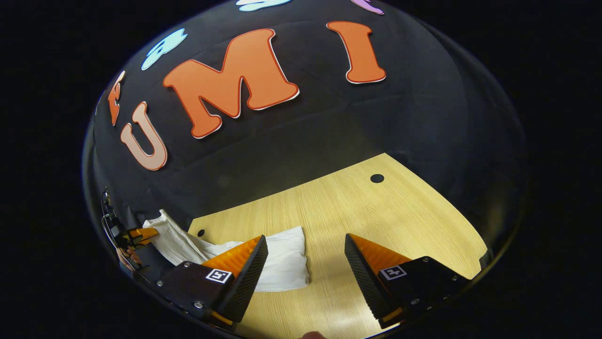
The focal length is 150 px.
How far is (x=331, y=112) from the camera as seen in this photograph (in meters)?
0.438

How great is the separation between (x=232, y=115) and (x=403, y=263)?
483 mm

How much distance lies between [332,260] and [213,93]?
0.598 metres

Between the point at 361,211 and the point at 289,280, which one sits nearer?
the point at 289,280

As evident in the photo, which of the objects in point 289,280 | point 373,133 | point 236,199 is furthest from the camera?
point 236,199

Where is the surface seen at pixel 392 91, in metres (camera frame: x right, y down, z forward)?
(0.336, -0.346, 0.408)

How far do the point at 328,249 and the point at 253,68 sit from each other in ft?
1.934

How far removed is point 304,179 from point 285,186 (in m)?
0.080

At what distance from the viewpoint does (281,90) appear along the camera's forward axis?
1.183ft

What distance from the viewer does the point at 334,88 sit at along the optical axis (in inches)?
15.21

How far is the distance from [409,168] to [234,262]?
0.818 metres

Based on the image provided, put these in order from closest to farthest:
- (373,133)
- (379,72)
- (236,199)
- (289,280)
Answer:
(289,280) < (379,72) < (373,133) < (236,199)

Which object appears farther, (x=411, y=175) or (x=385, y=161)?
(x=385, y=161)

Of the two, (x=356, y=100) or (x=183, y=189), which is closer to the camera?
(x=356, y=100)

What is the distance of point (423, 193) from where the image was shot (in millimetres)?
363

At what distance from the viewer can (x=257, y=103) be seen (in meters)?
0.369

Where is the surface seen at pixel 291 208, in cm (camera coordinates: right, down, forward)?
(-3.6, 14.3, 53.0)

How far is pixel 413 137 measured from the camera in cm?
55.2

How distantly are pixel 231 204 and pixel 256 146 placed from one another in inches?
13.45

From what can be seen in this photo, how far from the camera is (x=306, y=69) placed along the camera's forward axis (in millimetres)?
332

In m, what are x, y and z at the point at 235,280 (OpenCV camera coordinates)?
(-0.042, 0.078, 0.066)

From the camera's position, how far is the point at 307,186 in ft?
1.977

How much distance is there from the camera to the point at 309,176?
59.9cm
